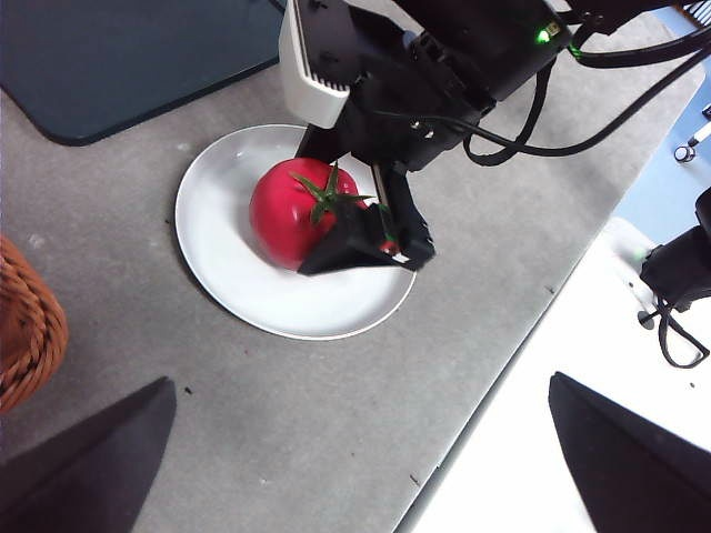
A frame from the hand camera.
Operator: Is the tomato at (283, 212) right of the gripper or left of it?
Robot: left
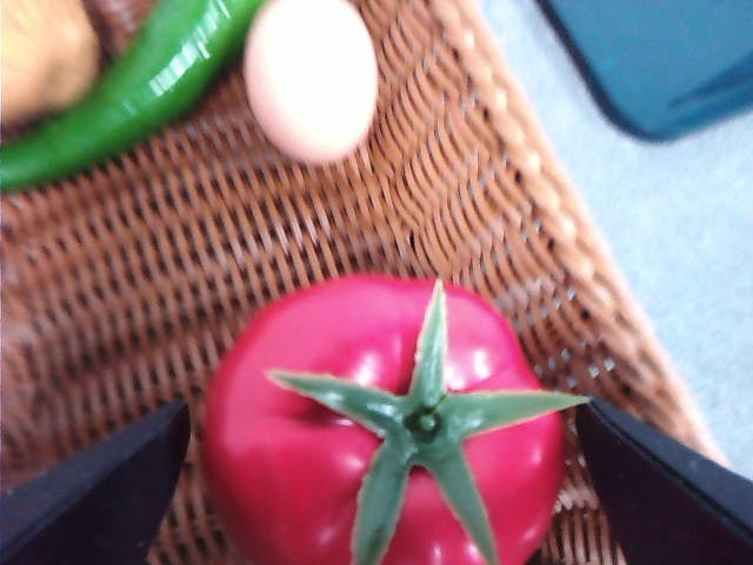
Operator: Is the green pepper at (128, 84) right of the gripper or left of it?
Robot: left
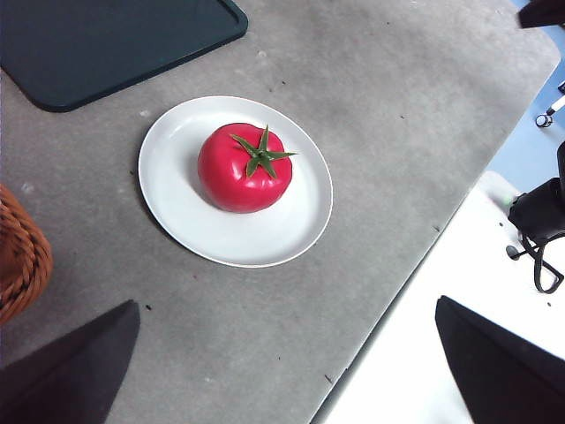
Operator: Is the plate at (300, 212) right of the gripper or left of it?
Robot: right
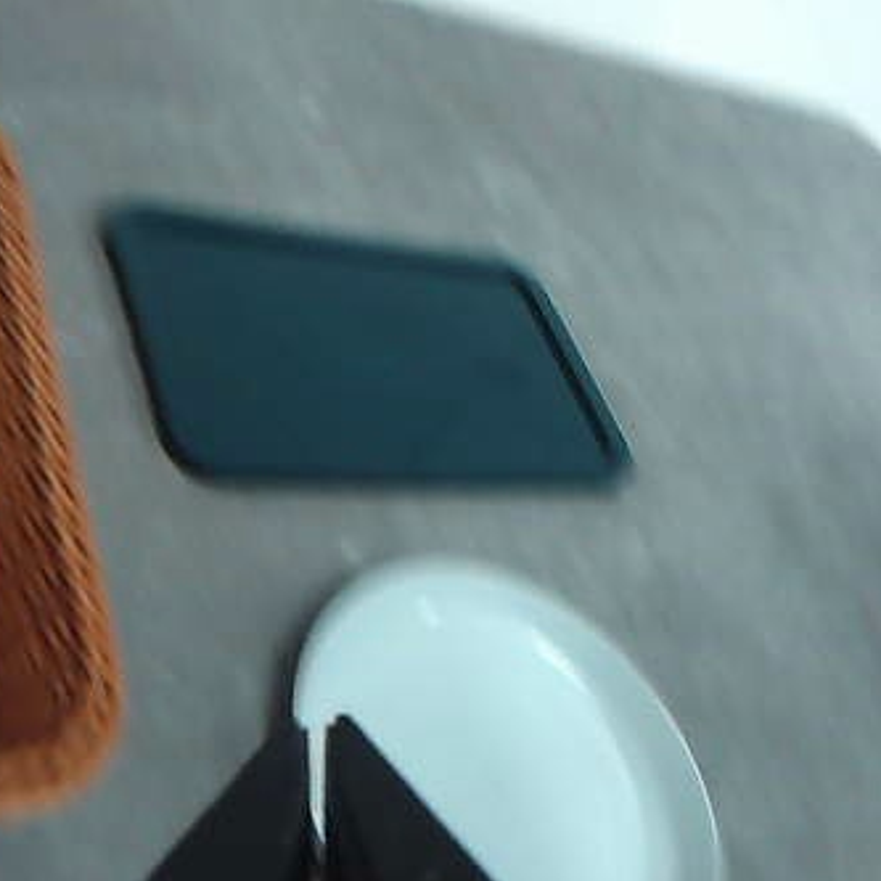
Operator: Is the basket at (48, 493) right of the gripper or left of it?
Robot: left
